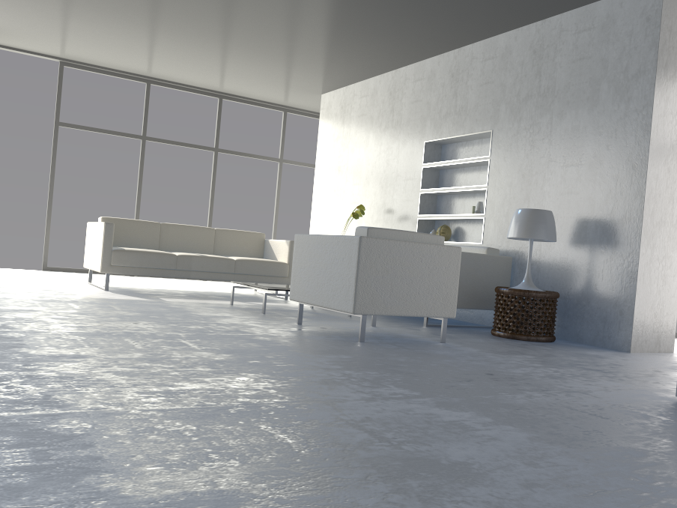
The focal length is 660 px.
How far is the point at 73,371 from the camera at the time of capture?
7.34ft

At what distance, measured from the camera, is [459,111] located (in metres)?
6.14

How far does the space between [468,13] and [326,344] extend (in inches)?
127

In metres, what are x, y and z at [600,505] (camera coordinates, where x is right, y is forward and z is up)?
(0.54, 1.38, -0.52)

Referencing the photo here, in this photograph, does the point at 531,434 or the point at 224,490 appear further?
the point at 531,434

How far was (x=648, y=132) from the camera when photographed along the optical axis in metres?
4.48

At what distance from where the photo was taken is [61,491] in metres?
1.19

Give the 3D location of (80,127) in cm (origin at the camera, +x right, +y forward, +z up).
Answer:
(-309, 793, 151)

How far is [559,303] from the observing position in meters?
4.99

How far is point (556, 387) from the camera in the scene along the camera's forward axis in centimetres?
279

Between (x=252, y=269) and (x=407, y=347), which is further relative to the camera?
(x=252, y=269)

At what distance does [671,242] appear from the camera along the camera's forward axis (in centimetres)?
464

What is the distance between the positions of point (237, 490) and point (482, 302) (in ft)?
13.7

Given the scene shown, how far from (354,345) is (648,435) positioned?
173 centimetres

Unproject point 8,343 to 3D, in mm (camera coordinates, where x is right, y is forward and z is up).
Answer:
(-1335, 2664, -362)

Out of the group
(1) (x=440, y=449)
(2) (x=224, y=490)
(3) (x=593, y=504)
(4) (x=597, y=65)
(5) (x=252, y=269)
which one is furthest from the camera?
(5) (x=252, y=269)

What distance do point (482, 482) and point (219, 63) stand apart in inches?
264

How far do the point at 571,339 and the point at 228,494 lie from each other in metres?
4.10

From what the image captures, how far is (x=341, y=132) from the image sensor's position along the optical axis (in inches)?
313

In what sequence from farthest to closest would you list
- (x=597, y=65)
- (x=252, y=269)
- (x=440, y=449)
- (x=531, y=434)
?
(x=252, y=269) → (x=597, y=65) → (x=531, y=434) → (x=440, y=449)

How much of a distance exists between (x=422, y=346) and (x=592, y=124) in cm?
228

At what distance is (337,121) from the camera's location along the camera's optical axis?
317 inches

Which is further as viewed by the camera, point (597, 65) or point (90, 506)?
point (597, 65)
